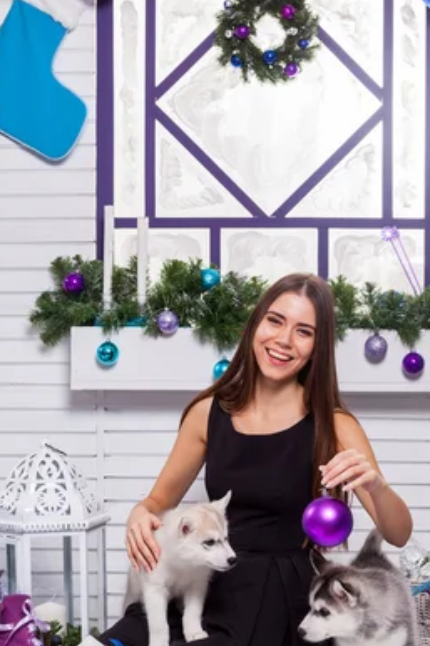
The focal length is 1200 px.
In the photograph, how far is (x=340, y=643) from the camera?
3071 mm

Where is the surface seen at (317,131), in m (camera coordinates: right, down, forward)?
(0.37, -0.70, 4.39)

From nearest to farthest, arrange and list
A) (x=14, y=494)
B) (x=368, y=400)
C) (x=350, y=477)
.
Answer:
(x=350, y=477), (x=14, y=494), (x=368, y=400)

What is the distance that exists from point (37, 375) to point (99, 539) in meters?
0.86

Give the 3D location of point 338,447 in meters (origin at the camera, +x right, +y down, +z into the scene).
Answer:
(0.35, 0.35, 3.39)

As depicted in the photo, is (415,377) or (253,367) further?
(415,377)

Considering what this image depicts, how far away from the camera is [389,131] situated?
4366 mm

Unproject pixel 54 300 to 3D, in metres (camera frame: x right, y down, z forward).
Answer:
(-0.57, -0.08, 4.32)

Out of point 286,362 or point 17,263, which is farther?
point 17,263

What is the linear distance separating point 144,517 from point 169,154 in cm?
163

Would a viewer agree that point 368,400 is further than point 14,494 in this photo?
Yes

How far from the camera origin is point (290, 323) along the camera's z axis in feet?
10.9

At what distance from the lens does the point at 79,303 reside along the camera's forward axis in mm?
4254

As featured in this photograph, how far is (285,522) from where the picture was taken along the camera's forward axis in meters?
3.37

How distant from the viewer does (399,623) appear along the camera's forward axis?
308cm

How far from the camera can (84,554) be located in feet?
11.7

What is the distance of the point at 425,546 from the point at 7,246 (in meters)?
1.87

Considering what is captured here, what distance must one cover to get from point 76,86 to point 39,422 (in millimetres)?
1232

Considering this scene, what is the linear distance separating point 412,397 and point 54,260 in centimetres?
138

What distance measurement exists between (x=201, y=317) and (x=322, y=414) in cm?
90

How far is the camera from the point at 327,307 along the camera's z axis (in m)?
3.37

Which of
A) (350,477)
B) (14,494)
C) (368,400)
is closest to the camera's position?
(350,477)

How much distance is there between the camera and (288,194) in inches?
173
